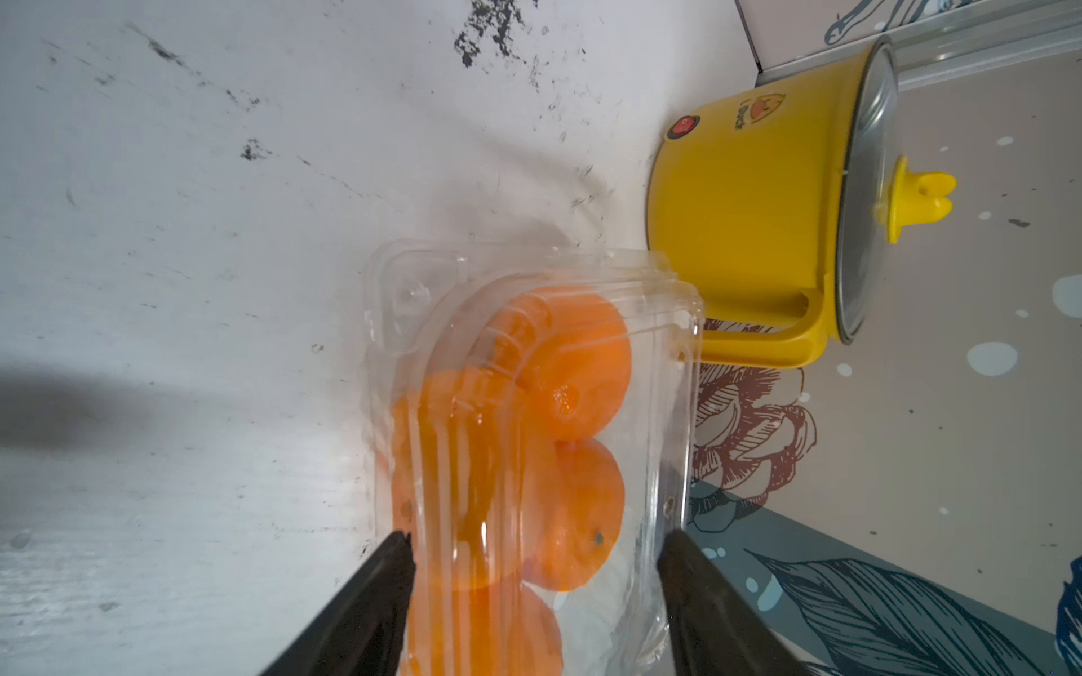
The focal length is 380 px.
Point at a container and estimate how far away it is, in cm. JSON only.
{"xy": [786, 193], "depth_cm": 20.9}
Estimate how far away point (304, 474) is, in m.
0.148
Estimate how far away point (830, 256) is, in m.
0.200
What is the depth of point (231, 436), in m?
0.131
